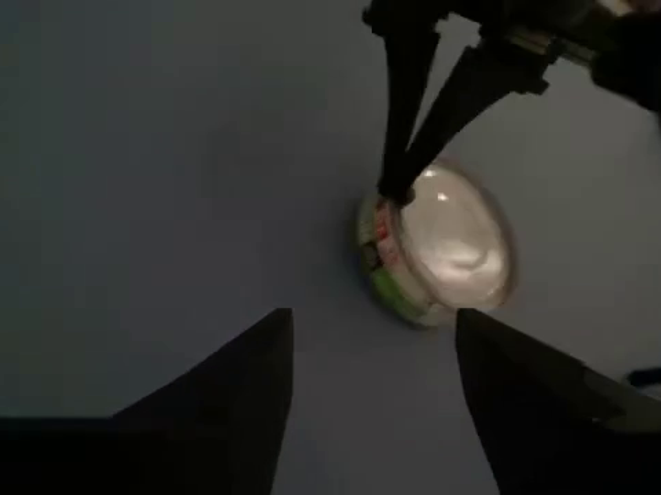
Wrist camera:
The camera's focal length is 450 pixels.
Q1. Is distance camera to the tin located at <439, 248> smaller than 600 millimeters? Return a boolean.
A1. True

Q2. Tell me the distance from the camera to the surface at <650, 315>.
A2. 347 millimeters

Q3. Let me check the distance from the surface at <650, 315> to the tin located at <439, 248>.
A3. 234 millimeters

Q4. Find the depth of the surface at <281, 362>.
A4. 89 millimeters

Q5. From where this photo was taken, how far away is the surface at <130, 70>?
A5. 208 millimeters

